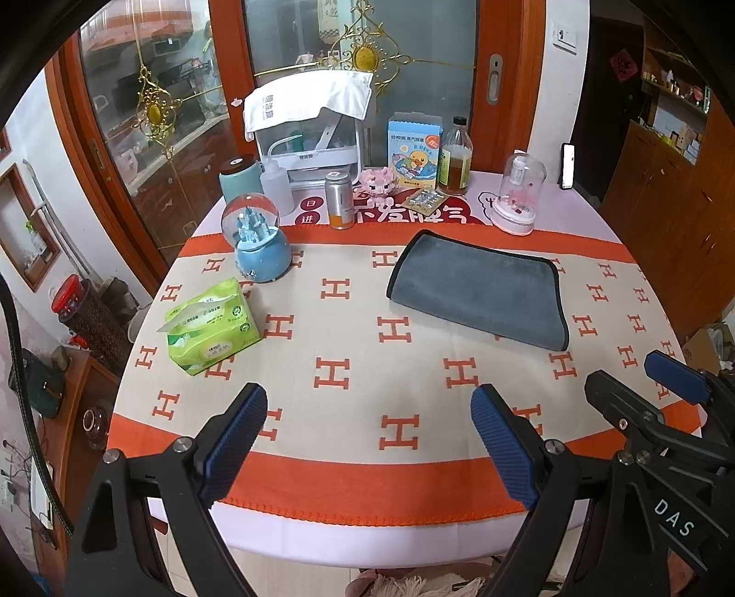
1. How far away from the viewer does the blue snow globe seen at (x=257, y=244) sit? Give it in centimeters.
I'd estimate 42.5 cm.
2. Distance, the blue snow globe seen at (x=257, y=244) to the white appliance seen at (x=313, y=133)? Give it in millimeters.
My estimate is 330 mm.
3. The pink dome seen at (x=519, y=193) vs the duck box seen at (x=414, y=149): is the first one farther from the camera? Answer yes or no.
no
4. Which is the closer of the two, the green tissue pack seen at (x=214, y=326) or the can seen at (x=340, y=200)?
The green tissue pack sits closer.
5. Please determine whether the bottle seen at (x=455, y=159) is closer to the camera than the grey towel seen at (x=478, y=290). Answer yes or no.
no
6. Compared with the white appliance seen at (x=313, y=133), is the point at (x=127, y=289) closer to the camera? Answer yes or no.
no
